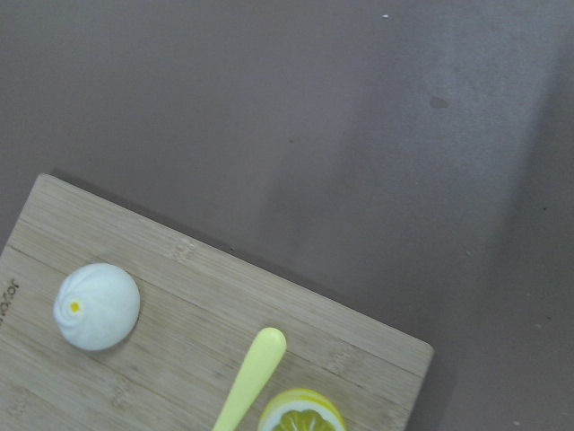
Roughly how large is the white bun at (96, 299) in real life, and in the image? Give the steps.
Real span ≈ 5.9 cm
Endpoints: (96, 263), (96, 350)
Span in pixels = 350 − 263 = 87 px
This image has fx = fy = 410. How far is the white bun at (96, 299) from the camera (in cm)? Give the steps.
Depth = focal length × real span ÷ span in pixels = 410 × 5.9 ÷ 87 = 27.8 cm
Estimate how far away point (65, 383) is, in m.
0.305
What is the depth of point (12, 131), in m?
0.370
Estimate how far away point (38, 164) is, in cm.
36.0
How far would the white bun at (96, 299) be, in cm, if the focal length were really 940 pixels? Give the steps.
Depth = focal length × real span ÷ span in pixels = 940 × 5.9 ÷ 87 = 63.7 cm
